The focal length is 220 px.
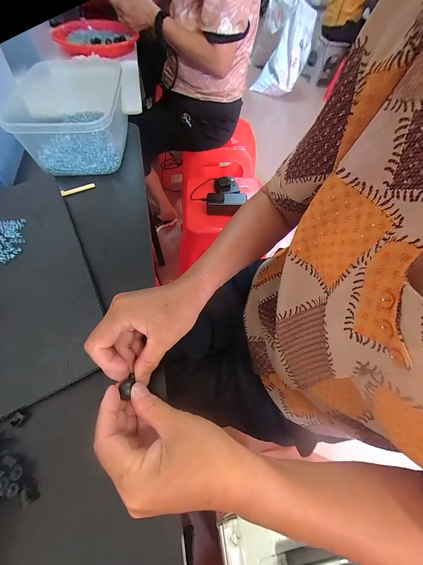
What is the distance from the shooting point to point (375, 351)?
0.19 metres

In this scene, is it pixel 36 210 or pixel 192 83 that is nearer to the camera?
pixel 36 210

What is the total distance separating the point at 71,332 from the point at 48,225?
18.3cm

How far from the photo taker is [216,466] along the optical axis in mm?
166

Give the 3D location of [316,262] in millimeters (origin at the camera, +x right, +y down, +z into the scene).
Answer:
(119, -22, 252)

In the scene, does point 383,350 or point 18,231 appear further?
point 18,231

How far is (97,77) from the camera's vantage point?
0.49m

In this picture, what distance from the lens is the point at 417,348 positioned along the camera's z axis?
0.515 ft

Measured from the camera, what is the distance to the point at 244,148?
101.1 cm

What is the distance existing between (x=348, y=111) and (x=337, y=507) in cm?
33.5

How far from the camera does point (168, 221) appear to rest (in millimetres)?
1321

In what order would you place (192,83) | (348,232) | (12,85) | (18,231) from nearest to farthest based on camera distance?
1. (348,232)
2. (18,231)
3. (12,85)
4. (192,83)

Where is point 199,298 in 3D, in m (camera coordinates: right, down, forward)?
(-0.013, 0.017, 0.242)

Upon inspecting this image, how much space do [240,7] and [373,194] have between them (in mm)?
734

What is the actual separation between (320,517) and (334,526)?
1.3 cm

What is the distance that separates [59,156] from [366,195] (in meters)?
0.48

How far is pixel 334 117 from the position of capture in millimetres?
214

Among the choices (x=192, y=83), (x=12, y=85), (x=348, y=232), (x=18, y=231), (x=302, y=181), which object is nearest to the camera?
(x=348, y=232)

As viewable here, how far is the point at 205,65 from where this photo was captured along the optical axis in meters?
0.72

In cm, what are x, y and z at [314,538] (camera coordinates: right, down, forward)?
(7.8, 19.5, 16.9)

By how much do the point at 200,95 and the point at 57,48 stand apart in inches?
17.36

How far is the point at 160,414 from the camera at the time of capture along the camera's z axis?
18.7 cm
